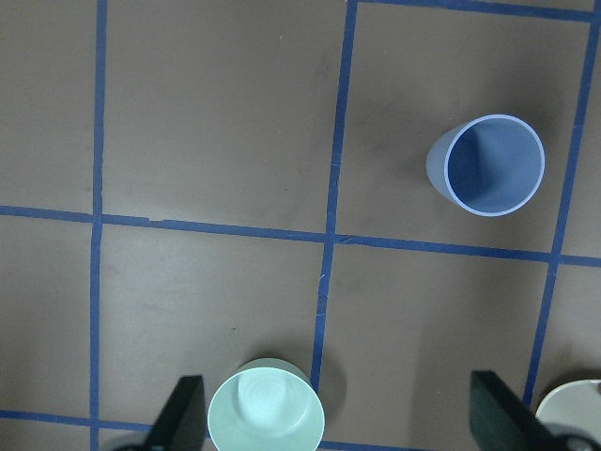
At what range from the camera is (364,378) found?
48.1cm

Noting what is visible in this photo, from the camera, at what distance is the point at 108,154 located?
0.45m

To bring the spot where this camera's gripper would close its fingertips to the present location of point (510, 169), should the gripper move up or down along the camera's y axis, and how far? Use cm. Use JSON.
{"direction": "up", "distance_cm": 10.6}

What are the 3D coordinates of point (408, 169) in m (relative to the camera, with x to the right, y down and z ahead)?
(0.108, -0.057, 0.443)

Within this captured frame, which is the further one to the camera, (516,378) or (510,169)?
(516,378)

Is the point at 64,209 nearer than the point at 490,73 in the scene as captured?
No

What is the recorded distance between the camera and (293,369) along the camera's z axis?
456 millimetres

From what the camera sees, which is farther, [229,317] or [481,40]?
[229,317]

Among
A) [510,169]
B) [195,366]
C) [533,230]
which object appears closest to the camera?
[510,169]

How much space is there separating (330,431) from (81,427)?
0.28m

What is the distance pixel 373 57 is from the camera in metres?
0.42

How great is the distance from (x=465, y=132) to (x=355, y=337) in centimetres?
24.0

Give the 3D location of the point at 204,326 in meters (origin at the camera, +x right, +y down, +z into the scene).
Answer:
(-0.107, 0.110, 0.475)

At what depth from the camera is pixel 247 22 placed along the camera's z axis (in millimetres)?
422

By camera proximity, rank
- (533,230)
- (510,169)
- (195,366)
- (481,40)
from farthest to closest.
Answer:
(195,366) > (533,230) > (481,40) > (510,169)

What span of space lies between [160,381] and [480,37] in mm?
490

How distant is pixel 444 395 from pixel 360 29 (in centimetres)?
39.5

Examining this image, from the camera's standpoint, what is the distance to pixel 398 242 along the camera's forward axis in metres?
0.46

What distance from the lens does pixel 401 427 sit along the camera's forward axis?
49.0 cm

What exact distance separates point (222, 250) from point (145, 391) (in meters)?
0.19

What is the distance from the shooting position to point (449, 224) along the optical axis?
0.45 metres

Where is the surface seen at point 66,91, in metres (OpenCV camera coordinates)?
(-0.237, -0.134, 0.437)

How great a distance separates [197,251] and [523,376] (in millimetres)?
379

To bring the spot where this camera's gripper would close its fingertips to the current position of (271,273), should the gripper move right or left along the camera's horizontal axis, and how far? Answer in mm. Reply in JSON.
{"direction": "left", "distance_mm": 44}

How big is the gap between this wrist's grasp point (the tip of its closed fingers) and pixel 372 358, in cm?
33.5

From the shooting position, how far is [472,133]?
421 millimetres

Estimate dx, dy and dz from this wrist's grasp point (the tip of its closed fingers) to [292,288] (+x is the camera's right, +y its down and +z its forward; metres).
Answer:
(-0.022, 0.010, 0.306)
